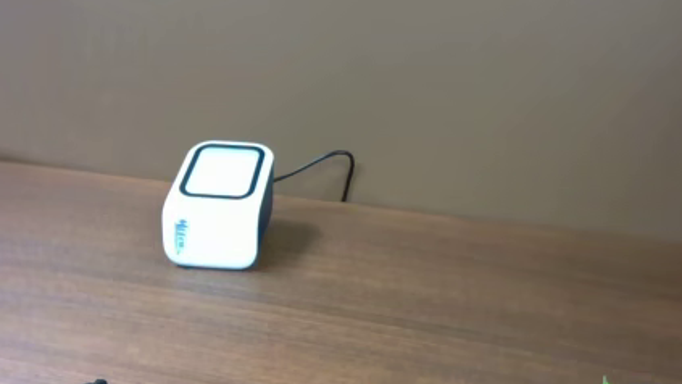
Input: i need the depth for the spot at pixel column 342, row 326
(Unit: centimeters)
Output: 41.7
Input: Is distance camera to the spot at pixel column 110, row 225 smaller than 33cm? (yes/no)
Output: no
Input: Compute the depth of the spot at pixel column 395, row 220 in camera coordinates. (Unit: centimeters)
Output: 60.4
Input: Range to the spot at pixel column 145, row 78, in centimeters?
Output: 65.6
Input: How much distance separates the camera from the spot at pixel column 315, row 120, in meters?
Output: 0.626
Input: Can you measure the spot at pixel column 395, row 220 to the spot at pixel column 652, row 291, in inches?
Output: 10.7
